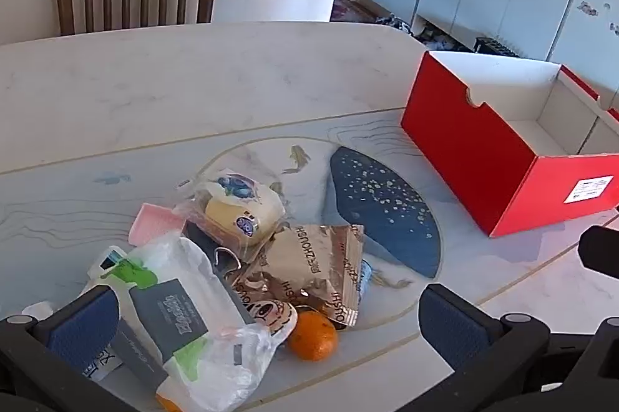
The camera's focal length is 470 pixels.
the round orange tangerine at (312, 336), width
roughly 1.3 inches
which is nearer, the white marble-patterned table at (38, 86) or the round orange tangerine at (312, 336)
the round orange tangerine
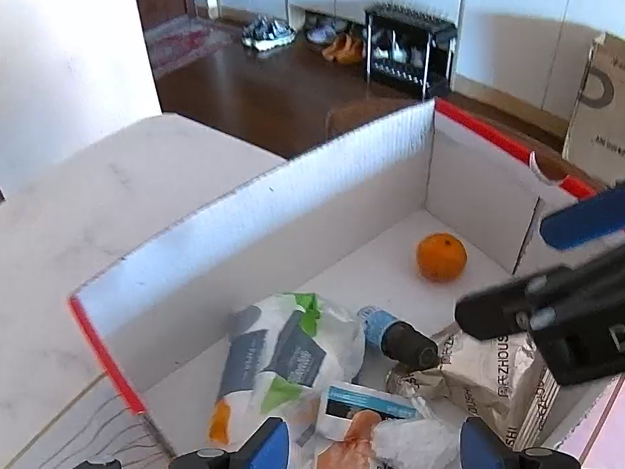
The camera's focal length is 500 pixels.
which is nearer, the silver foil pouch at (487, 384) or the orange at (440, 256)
the silver foil pouch
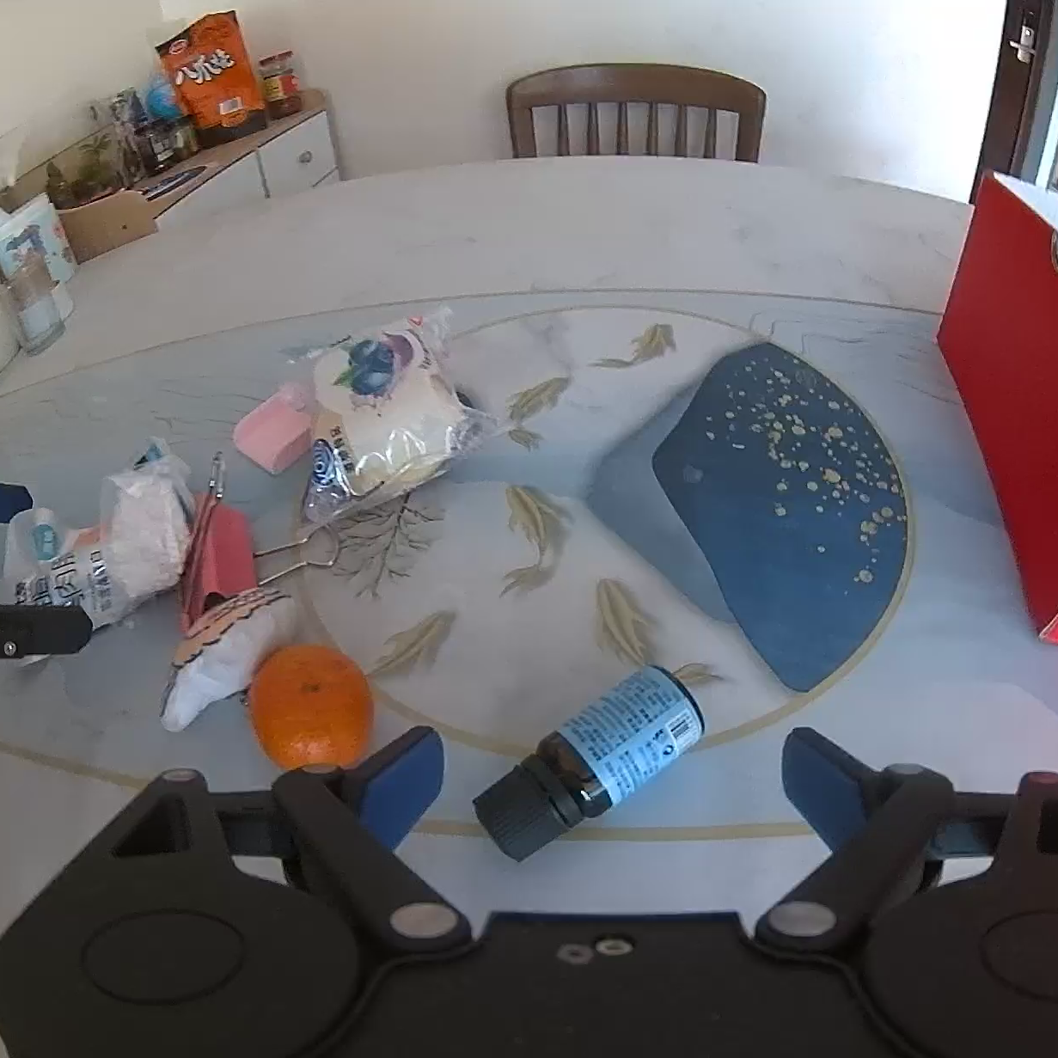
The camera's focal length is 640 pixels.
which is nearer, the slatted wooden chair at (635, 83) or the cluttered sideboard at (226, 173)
the cluttered sideboard
